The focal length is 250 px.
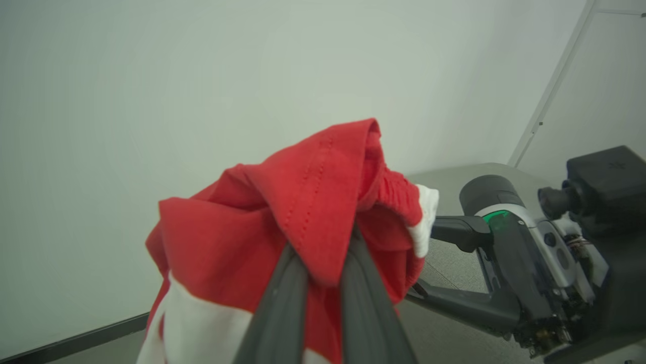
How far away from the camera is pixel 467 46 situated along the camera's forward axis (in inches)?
28.93

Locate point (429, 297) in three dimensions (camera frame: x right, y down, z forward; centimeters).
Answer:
(7.2, 7.0, 16.5)

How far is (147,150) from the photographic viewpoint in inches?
16.13

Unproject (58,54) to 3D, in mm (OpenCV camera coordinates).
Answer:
(-347, -182, 292)

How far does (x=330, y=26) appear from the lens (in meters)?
0.486

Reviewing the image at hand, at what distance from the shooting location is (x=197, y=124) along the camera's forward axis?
1.434ft

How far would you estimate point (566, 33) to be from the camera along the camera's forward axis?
2.794 ft

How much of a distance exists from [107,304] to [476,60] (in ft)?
4.036

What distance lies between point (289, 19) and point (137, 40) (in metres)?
0.249

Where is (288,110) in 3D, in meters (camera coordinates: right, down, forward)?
(-0.076, -0.180, 0.526)

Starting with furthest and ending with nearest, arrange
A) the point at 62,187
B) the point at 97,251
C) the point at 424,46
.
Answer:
1. the point at 424,46
2. the point at 97,251
3. the point at 62,187

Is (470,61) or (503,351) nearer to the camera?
(503,351)

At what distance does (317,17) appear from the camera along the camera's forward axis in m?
0.464

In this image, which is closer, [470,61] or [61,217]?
[61,217]

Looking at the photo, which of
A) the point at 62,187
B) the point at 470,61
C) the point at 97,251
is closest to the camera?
the point at 62,187

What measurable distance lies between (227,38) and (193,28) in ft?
0.174

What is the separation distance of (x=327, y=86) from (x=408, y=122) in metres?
0.340

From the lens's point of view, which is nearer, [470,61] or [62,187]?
[62,187]

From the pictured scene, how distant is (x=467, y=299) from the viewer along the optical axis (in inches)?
6.39

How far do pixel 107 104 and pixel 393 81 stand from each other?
621 millimetres

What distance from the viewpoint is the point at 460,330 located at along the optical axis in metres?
0.419

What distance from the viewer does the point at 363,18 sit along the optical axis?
51.6 centimetres

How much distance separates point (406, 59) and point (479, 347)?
0.666 metres
